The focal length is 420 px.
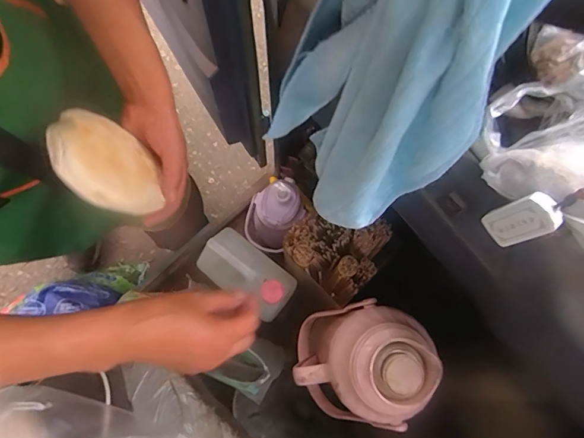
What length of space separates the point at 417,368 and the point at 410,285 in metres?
0.333

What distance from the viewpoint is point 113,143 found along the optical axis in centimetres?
40.2

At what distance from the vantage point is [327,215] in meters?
0.388

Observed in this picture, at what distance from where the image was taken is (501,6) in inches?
5.82

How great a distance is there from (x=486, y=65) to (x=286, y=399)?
2.131 feet

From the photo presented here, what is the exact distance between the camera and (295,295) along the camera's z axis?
32.75 inches

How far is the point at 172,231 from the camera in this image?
0.977 m

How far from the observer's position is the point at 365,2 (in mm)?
221

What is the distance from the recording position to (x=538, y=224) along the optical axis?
307 mm

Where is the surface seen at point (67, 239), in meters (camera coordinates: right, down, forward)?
(-0.371, 0.034, 0.693)

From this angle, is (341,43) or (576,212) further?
(576,212)

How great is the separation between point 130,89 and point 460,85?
349 millimetres

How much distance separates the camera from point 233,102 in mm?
651

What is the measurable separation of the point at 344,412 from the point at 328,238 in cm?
27.8

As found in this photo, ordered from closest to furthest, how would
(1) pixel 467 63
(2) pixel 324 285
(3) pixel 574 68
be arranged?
(1) pixel 467 63
(3) pixel 574 68
(2) pixel 324 285

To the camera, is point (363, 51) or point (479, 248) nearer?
point (363, 51)

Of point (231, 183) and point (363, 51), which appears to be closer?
point (363, 51)

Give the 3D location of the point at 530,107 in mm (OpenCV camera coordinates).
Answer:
(189, -89, 331)

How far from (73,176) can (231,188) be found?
788mm

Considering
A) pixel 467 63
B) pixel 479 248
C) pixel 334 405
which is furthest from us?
pixel 334 405

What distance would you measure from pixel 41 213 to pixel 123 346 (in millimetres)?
345

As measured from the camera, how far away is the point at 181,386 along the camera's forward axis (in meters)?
0.505

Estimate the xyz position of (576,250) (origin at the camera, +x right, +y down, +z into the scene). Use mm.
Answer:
(237, 26, 348)
